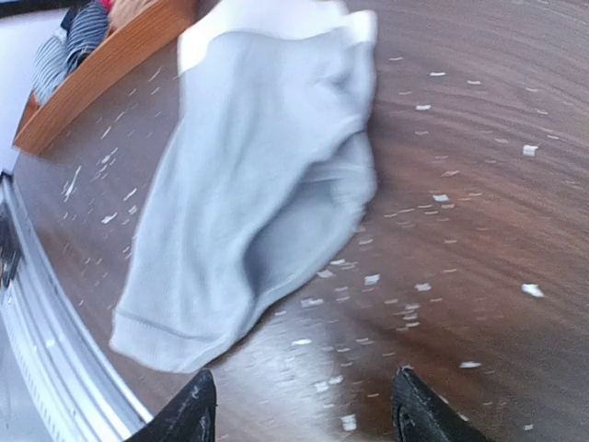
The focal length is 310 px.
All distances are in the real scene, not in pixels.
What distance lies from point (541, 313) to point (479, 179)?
0.070m

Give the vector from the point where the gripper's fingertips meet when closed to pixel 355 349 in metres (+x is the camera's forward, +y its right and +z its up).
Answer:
(0.042, 0.025, -0.005)

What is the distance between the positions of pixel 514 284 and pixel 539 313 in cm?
1.8

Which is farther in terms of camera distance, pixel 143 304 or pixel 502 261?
pixel 143 304

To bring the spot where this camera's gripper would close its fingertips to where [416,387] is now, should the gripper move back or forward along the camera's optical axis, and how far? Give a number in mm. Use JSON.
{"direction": "back", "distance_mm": 17}

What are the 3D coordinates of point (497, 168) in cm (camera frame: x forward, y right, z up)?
(12.9, 9.6, 2.4)

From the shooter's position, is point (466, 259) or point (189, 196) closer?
point (466, 259)

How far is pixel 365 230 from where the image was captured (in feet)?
0.484

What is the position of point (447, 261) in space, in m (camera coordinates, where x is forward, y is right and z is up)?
(0.129, 0.067, -0.019)

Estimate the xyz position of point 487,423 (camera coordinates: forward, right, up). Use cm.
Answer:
(10.1, 8.4, -9.1)

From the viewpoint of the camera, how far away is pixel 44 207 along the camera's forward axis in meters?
0.302

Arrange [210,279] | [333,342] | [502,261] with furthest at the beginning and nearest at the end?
[210,279] > [333,342] > [502,261]

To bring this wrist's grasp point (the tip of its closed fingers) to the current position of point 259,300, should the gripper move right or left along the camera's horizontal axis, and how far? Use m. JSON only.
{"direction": "left", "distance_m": 0.021}

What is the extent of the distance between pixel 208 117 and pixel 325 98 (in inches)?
2.80

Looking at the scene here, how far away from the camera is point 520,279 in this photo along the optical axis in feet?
0.371

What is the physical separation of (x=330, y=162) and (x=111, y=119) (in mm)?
262

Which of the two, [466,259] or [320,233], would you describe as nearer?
[466,259]

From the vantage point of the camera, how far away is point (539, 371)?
0.098 metres

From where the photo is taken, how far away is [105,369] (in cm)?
19.3

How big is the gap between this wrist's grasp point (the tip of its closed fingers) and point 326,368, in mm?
49

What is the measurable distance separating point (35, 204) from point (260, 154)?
374mm

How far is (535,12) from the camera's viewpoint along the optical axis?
0.136 meters

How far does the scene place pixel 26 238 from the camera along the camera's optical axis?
0.313 metres

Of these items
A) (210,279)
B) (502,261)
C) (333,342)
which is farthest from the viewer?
(210,279)

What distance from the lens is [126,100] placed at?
0.274 meters

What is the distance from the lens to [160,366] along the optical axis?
6.78 inches
